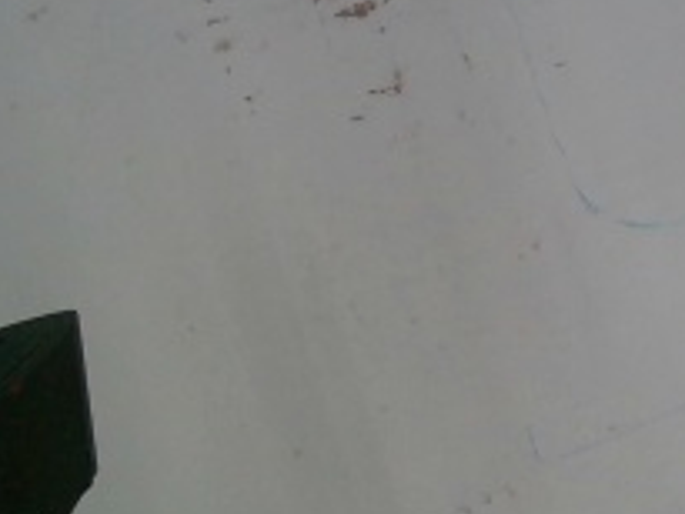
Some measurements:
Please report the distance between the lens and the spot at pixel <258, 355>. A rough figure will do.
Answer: ~0.26 m
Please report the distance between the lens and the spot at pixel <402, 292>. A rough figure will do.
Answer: ~0.27 m
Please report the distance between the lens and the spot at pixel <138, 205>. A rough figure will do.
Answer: ~0.27 m
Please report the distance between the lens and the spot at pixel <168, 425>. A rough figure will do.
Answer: ~0.25 m
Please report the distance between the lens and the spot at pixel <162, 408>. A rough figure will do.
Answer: ~0.26 m
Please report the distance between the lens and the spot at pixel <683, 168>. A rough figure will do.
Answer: ~0.30 m
